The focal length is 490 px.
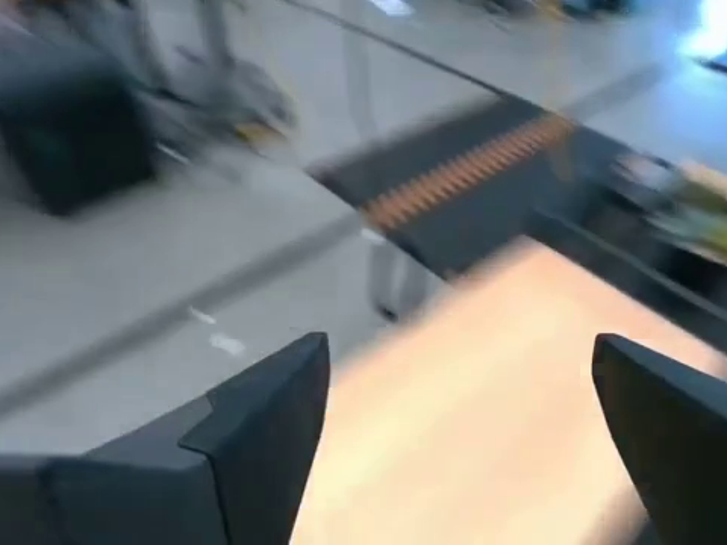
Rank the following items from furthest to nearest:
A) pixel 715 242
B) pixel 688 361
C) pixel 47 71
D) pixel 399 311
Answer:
pixel 47 71, pixel 399 311, pixel 715 242, pixel 688 361

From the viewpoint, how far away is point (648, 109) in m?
2.702

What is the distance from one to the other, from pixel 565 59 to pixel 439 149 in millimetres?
1535

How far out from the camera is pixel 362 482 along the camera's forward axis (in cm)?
30.3

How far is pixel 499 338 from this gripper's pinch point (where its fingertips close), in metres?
0.287

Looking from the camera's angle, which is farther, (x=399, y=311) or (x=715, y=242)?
(x=399, y=311)

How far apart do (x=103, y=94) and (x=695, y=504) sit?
2.278 m

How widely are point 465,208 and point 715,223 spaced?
1526 mm

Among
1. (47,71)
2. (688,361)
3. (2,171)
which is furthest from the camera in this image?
(2,171)

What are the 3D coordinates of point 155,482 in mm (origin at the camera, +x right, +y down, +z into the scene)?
(-21, 21, 52)

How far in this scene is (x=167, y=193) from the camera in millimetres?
2247

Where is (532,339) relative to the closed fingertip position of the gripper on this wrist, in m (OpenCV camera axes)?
(0.112, 0.033, 0.269)

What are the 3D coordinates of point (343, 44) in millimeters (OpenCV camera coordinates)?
(-134, -1581, 3438)

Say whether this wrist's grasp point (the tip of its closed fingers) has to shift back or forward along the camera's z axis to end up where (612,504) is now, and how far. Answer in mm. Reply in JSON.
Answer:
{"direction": "forward", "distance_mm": 174}

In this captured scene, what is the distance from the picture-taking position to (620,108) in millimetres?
2723

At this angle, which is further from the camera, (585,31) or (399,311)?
(585,31)

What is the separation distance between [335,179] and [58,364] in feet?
4.163

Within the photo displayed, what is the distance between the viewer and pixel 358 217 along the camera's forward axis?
6.824ft

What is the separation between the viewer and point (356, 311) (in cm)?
170.4

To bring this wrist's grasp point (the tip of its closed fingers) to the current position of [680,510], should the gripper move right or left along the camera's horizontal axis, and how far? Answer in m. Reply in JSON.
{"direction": "right", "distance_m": 0.028}

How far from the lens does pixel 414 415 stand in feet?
1.097

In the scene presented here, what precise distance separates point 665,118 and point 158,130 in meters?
2.717

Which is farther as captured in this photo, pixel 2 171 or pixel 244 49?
pixel 244 49

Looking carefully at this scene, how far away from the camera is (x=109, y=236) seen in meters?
2.047

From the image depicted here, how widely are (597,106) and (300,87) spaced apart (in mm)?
1754

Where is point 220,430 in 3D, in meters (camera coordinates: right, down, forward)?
(-0.019, 0.021, 0.068)

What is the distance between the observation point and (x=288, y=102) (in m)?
2.763
